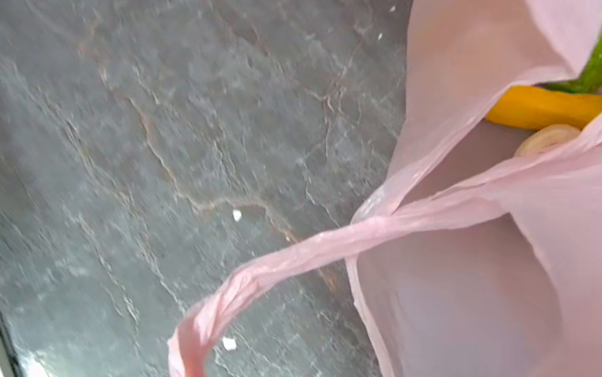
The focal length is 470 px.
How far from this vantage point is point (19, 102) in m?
0.34

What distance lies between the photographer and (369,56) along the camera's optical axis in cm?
38.5

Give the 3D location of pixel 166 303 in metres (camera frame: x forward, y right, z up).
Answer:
(0.308, -0.084, -0.069)

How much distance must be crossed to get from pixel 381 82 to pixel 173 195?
0.584ft

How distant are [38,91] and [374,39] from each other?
250mm

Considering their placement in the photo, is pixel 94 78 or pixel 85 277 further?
pixel 94 78

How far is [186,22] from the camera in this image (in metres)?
0.38

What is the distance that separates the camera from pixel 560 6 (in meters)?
0.15

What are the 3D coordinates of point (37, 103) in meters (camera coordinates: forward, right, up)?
(0.343, -0.179, 0.053)

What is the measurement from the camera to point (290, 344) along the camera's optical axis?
30.7 cm

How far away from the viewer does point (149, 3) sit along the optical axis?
0.38 metres

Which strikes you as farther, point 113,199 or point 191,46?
point 191,46

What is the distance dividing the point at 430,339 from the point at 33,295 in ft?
0.83

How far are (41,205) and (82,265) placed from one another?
0.05m

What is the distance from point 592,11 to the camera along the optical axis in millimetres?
150

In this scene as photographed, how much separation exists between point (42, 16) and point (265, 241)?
223 millimetres

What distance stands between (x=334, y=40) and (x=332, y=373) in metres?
0.24

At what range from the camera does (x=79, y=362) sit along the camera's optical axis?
0.29 metres

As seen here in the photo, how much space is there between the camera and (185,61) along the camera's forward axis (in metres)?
0.37

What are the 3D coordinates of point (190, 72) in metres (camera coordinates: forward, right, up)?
(0.363, -0.080, 0.079)
